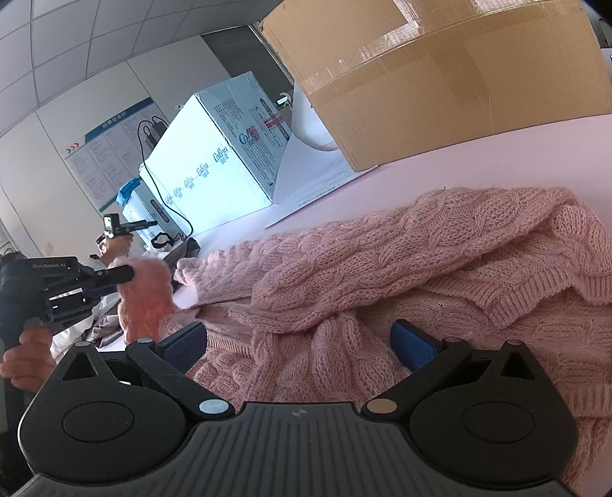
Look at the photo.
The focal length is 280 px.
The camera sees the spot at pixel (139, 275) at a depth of 281 mm.
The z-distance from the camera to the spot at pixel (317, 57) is 318 mm.
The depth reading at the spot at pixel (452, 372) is 69 mm.
